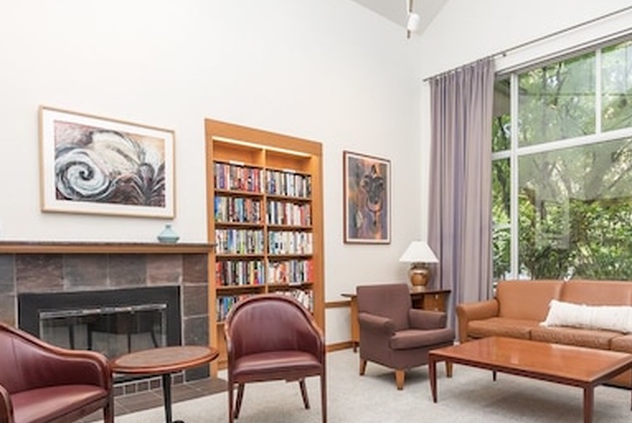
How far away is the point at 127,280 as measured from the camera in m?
4.21

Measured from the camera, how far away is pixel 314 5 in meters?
5.71

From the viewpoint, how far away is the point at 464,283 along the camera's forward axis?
5.68 m

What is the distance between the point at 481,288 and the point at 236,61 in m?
3.68

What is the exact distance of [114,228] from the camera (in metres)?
4.30

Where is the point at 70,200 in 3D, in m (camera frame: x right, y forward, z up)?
(-1.89, 4.09, 0.05)

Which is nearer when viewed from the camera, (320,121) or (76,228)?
(76,228)

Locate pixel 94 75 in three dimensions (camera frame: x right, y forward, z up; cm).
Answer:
(-174, 431, 107)

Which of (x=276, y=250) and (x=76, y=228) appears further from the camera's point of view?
(x=276, y=250)

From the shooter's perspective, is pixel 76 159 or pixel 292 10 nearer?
pixel 76 159

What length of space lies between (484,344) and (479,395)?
0.41 m

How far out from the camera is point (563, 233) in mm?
5083

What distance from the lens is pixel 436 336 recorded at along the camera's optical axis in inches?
158

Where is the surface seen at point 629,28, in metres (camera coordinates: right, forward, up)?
(3.11, 4.50, 1.80)

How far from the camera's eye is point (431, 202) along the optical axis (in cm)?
631

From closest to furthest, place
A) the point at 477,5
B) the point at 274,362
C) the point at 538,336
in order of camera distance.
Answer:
the point at 274,362 < the point at 538,336 < the point at 477,5

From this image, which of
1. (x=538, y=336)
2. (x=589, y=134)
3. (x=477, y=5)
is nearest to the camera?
(x=538, y=336)

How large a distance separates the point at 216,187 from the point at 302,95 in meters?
1.46

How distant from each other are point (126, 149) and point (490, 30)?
4316mm

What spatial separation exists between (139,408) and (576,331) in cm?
371

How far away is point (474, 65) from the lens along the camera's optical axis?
5855mm

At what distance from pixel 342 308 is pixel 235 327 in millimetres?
2636

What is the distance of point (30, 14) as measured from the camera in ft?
13.4
